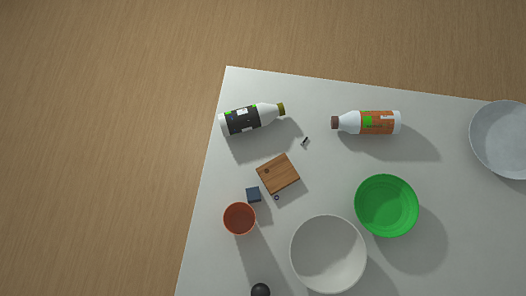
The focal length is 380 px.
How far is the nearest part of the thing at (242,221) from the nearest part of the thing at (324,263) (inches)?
3.1 in
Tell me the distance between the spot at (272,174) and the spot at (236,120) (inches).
5.7 in
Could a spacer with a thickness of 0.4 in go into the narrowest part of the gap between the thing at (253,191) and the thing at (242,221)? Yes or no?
yes
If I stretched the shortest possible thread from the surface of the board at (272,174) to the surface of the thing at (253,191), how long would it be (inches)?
0.6 in
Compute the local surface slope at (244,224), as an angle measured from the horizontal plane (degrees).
0°
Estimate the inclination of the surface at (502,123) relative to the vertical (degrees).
90°
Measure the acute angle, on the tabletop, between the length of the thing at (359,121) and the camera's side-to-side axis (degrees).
1°
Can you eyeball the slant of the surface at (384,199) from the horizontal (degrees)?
0°
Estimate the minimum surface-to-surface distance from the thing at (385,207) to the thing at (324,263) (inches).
0.7 in
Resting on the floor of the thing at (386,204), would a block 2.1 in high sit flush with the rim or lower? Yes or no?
no
